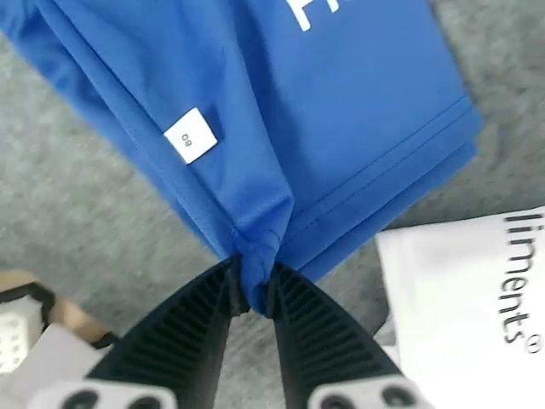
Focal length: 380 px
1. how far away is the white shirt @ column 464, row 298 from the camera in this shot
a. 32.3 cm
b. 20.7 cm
b
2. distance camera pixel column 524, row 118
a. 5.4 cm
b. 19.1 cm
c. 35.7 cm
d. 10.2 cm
b
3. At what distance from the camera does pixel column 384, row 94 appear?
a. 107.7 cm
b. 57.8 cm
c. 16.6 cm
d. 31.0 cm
c
